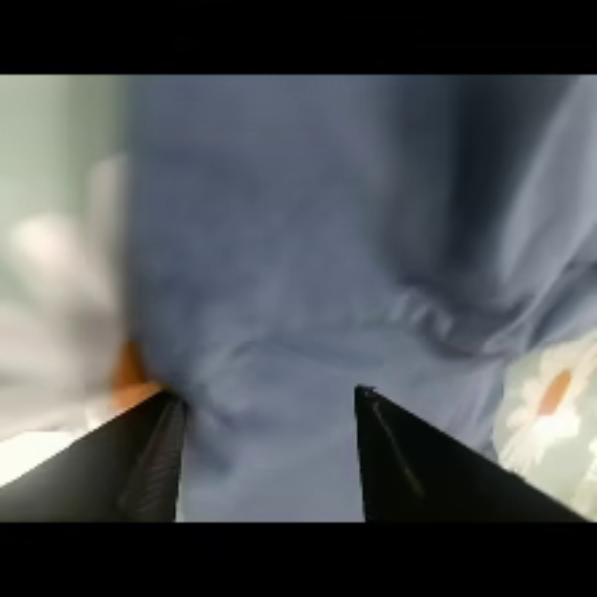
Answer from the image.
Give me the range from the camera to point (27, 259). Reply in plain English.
In this image, the depth of point (27, 259) is roughly 13.5 cm.

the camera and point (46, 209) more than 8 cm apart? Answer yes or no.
Yes.

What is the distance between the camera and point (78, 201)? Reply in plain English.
From where the picture was taken, point (78, 201) is about 13.7 cm away.

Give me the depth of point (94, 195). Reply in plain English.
Point (94, 195) sits 13.9 cm from the camera.

